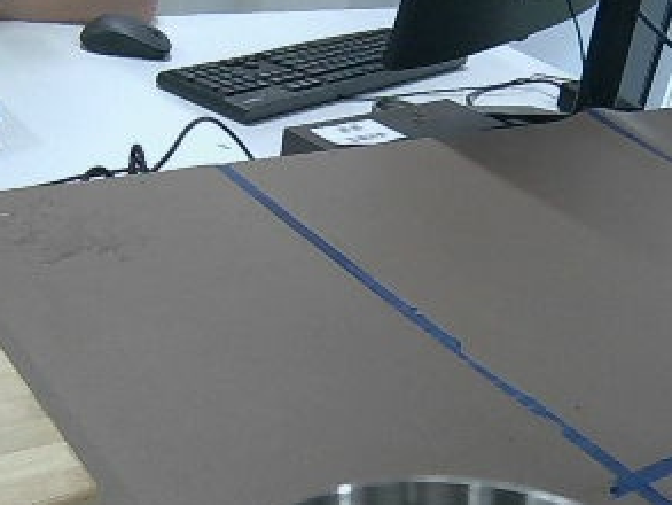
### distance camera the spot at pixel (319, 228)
Approx. 71.1 cm

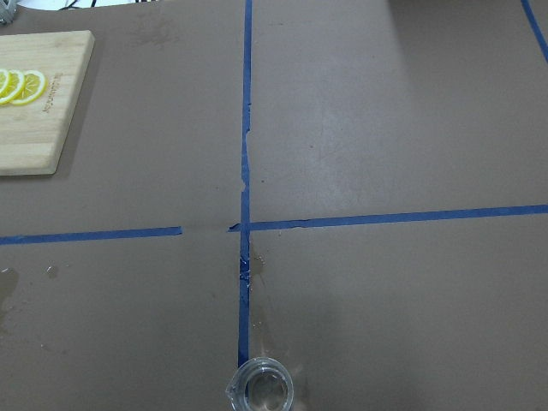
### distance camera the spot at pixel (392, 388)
Approx. 35.7 cm

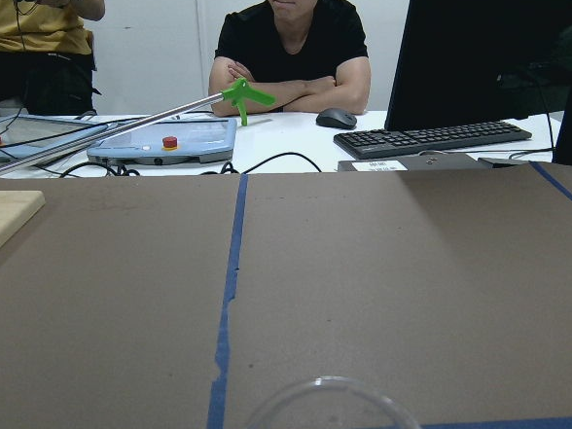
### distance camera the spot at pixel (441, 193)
Approx. 55.7 cm

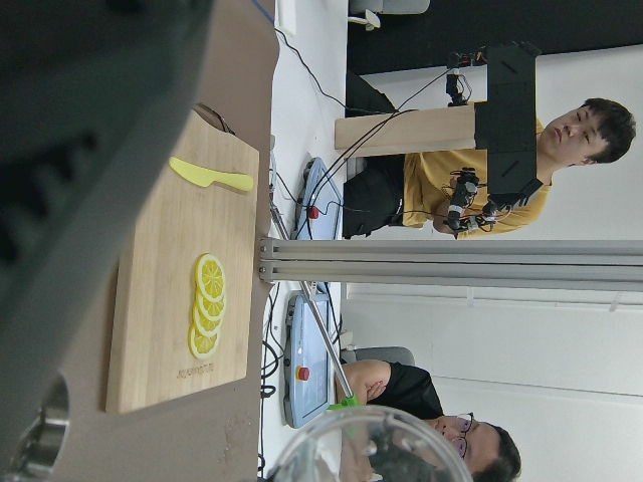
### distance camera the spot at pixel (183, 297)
Approx. 52.4 cm

